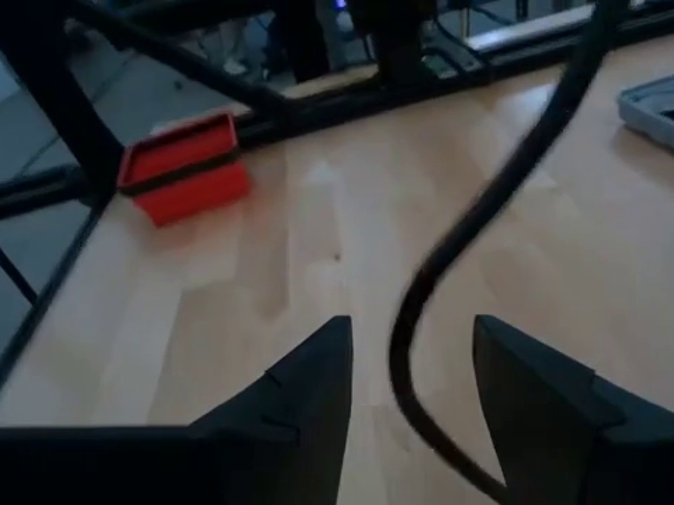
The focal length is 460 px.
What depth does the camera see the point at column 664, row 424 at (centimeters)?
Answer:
5.5
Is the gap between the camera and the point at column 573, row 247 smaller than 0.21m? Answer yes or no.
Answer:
No
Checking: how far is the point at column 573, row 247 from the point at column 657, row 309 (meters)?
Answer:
0.065
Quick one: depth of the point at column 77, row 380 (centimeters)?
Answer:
31.5
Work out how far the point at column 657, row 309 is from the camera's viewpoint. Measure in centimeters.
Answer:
23.2
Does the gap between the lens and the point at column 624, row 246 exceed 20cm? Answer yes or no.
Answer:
Yes
